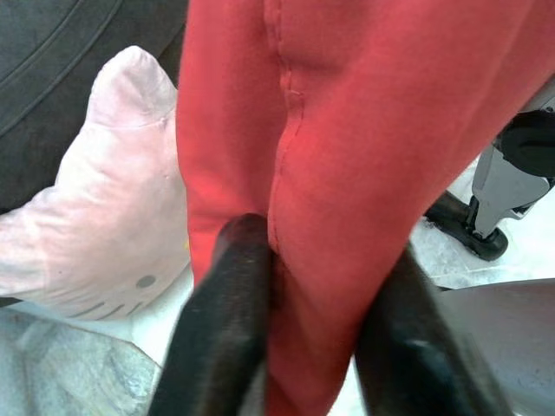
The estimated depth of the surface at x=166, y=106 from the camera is 57.9 centimetres.
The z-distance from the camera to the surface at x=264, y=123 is 7.7 centimetres.
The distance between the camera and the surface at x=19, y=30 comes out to 42.7 centimetres.
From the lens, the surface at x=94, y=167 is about 48.5 centimetres away.
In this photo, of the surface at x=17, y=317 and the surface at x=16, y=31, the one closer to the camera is the surface at x=16, y=31.
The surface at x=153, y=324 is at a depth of 72.0 centimetres.
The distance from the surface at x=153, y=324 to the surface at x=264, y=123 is 74.2 centimetres.
